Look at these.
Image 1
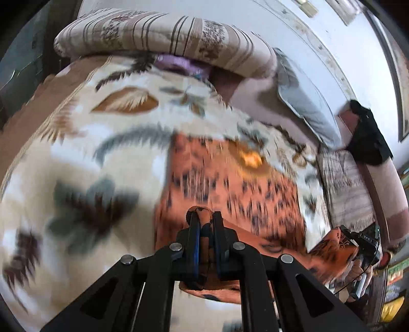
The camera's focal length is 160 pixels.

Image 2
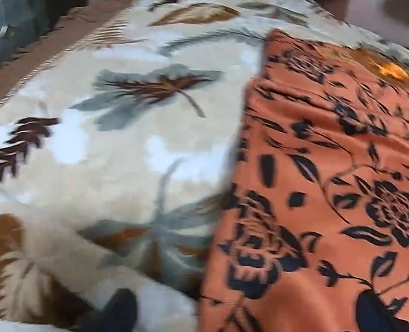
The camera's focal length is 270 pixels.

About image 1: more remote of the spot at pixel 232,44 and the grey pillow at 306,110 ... grey pillow at 306,110
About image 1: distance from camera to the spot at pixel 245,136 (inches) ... 20.3
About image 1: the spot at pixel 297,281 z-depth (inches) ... 1.8
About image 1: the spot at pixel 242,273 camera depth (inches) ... 2.4
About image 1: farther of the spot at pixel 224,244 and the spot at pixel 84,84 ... spot at pixel 84,84
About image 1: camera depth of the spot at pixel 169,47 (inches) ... 12.7
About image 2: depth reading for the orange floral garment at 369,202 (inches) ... 7.7
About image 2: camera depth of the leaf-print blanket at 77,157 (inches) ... 8.8
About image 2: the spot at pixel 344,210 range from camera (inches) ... 7.5
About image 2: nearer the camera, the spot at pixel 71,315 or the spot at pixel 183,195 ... spot at pixel 71,315
